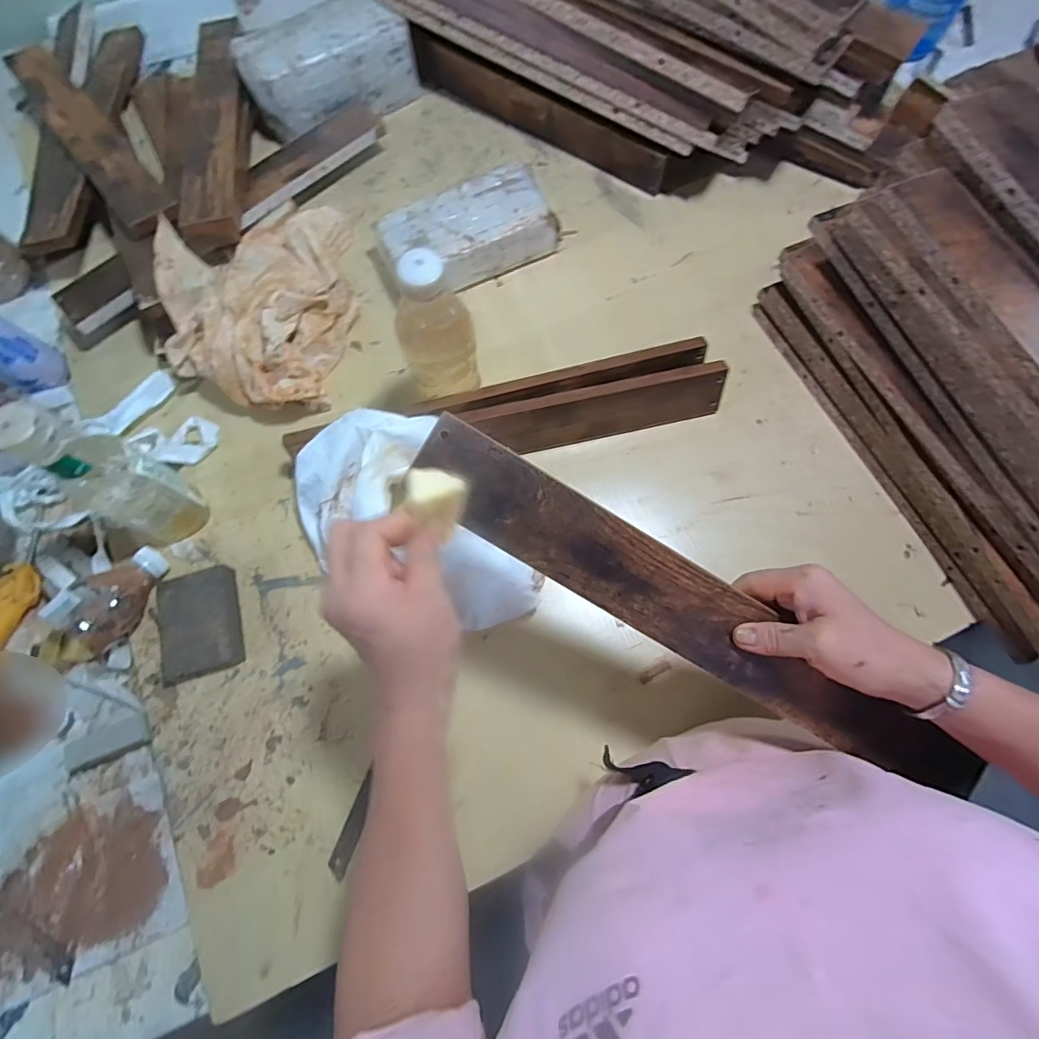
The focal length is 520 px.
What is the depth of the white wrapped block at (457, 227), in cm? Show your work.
Endpoints: (384, 271), (548, 204)
True span ~ 22.4 cm
Apparent span = sqrt((548 - 384)**2 + (271 - 204)**2) = 177 px
Distance from the camera = focal length * true span / apparent span = 520 * 22.4 / 177 = 65.8 cm
